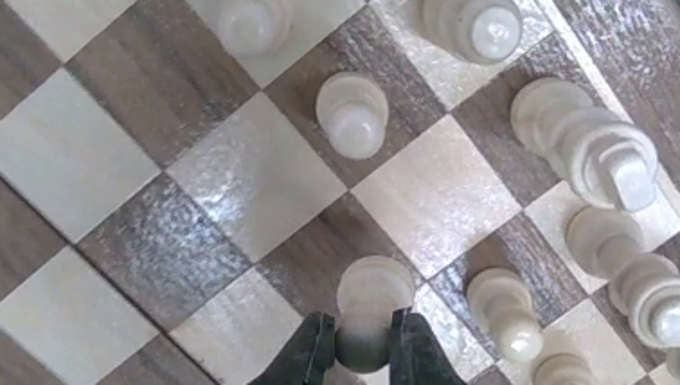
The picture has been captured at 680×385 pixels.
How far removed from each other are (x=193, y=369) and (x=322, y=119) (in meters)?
0.075

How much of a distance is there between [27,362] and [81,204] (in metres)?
0.045

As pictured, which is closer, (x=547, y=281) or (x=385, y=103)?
(x=385, y=103)

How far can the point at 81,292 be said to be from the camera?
192 mm

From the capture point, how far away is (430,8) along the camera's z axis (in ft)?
0.544

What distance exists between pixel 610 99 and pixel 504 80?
0.085 feet

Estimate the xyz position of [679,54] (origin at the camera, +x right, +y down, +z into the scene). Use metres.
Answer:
(0.078, -0.032, 0.176)

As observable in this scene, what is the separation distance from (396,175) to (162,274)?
0.061m

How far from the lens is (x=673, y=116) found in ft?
0.591

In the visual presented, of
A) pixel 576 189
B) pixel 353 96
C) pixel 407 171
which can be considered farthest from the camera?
pixel 407 171

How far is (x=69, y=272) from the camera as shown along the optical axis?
0.190 metres

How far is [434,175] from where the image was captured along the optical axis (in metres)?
0.184

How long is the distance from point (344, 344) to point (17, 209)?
90 mm

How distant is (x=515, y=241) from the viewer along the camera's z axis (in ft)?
0.622

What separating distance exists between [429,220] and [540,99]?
40 millimetres

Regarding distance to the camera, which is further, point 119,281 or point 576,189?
point 119,281

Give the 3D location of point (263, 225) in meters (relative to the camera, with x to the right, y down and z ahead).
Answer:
(-0.018, 0.008, 0.187)

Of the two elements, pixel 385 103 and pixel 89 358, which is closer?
pixel 385 103

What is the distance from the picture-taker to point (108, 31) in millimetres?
172

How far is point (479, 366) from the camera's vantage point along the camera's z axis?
0.201 metres

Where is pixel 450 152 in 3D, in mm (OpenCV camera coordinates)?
(26, -9, 182)

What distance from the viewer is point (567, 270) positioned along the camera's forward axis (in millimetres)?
192

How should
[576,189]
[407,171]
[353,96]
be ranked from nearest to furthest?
[576,189]
[353,96]
[407,171]
